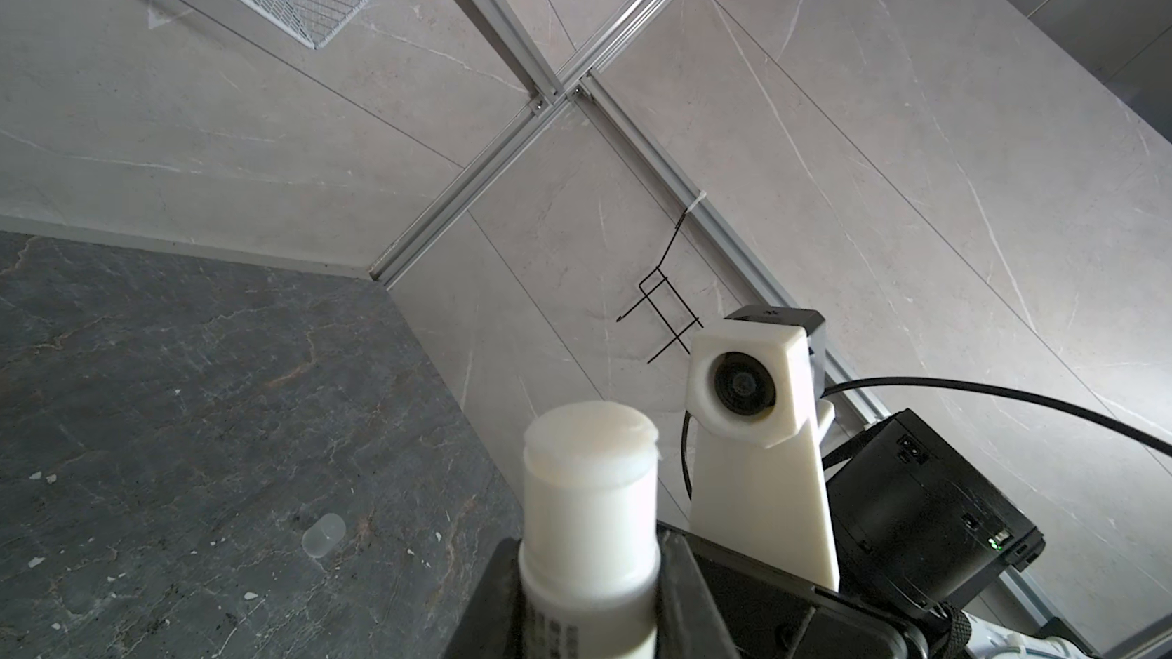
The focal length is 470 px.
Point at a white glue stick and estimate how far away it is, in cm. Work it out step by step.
Location: (589, 556)
Endpoints: (520, 573), (657, 573)
Size in the image = 657 - 520 = 137 px
Physical size ≈ 2.2 cm
Distance = focal length × physical size / size in the image = 470 × 2.2 / 137 = 7.5 cm
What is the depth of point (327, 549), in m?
0.422
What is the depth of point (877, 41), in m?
0.661
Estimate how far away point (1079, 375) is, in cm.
58.1
